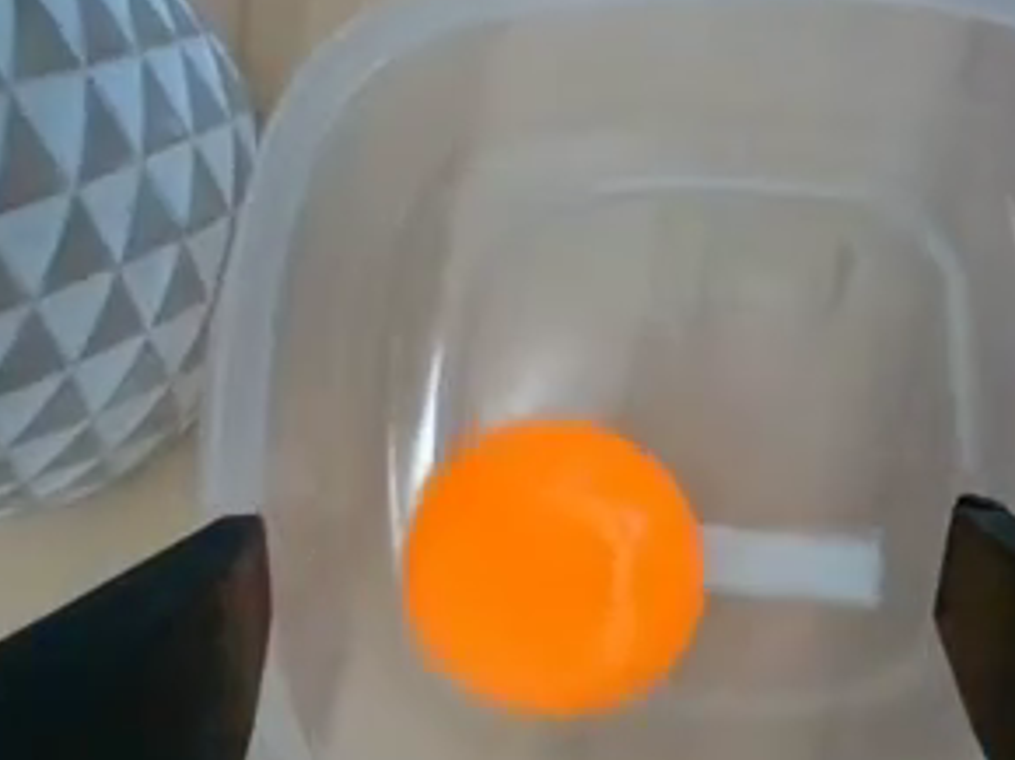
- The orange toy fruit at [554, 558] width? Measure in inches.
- 2 inches
